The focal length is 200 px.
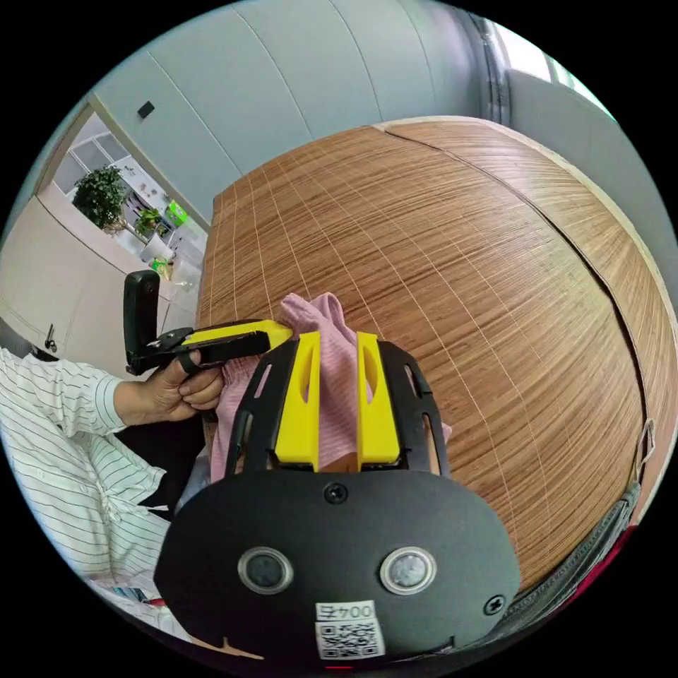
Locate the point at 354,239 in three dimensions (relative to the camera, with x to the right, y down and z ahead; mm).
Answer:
(20, -189, 326)

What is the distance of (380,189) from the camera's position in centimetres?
36.5

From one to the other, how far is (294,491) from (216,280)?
1.626 feet

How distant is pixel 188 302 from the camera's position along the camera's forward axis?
1869mm

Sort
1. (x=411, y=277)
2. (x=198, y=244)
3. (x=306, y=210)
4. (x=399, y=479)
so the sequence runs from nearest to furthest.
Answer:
(x=399, y=479) < (x=411, y=277) < (x=306, y=210) < (x=198, y=244)

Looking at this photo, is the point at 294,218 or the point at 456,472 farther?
the point at 294,218

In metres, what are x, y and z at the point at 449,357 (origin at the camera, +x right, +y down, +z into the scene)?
(0.132, 0.016, 0.223)

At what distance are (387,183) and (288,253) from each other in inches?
11.61

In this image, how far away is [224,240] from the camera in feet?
1.524

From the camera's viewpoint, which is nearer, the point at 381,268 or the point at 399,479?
the point at 399,479

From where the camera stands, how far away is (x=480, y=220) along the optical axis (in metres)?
0.272

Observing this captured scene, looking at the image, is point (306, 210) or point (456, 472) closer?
point (456, 472)

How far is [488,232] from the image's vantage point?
10.29 inches

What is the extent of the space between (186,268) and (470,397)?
3.229m

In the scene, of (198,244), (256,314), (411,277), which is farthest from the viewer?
(198,244)

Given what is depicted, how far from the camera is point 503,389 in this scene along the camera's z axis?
19.1 centimetres

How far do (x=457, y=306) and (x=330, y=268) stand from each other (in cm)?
20.6

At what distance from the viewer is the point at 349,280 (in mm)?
297

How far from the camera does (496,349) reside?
0.208 meters

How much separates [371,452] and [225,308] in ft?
1.300

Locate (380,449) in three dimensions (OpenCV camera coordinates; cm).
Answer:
(1.3, 3.6, 6.2)

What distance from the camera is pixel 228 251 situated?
1.415ft

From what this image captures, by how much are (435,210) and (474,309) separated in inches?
8.85
